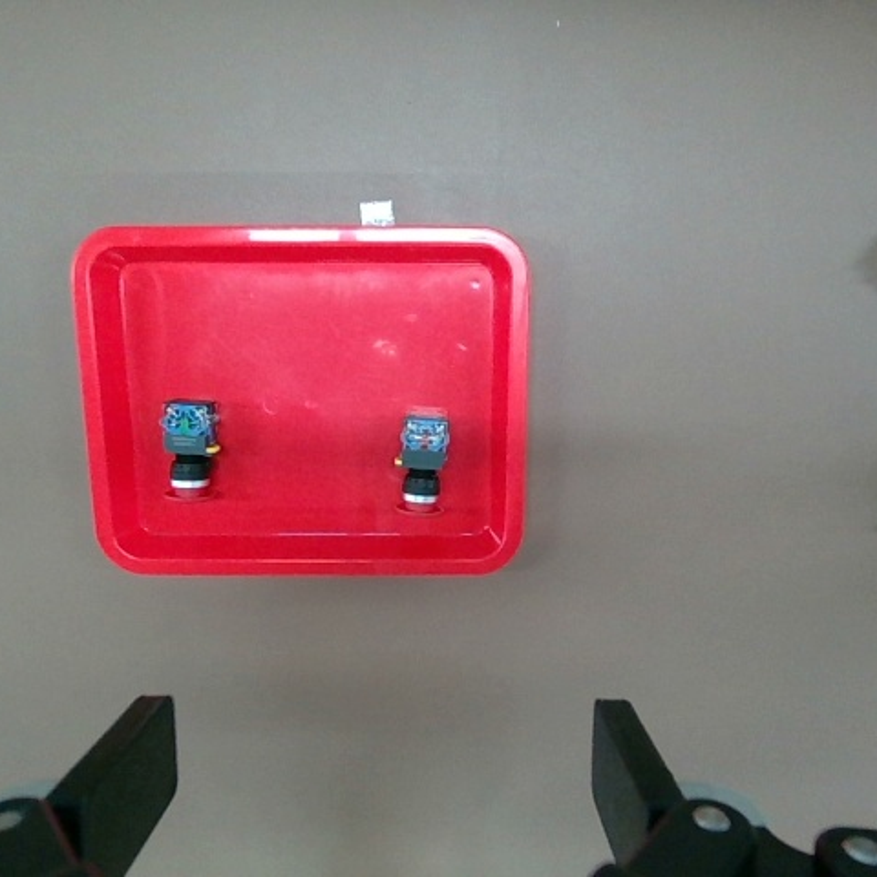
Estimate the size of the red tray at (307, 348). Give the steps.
Actual size ≈ 33.0 cm
Edges: (83, 400), (527, 400)
Size in pixels = 527 - 83 = 444 px
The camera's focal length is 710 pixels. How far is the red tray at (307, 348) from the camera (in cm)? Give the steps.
Distance from the camera = focal length × actual size / size in pixels = 710 × 33.0 / 444 = 52.8 cm
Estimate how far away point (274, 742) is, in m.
0.613
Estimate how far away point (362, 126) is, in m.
0.514
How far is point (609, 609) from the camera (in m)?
0.592
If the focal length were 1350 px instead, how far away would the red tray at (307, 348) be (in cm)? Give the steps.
Distance from the camera = focal length × actual size / size in pixels = 1350 × 33.0 / 444 = 100.3 cm
